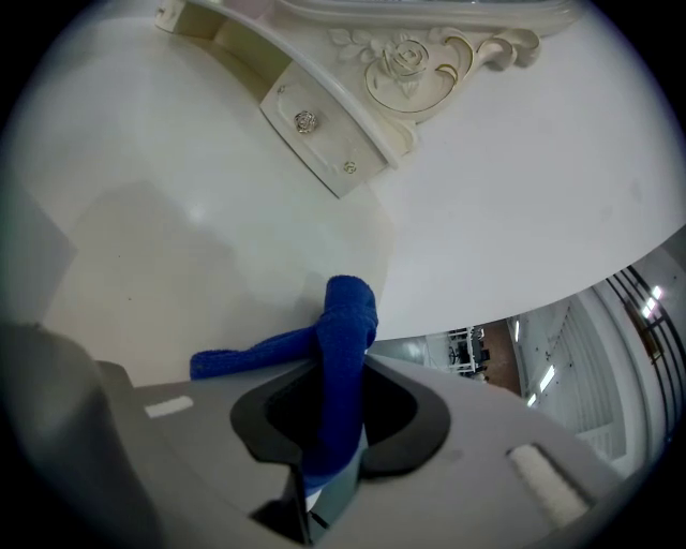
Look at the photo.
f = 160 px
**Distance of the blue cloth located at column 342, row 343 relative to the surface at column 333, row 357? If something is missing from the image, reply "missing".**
1 cm

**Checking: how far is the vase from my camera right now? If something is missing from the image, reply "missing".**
missing

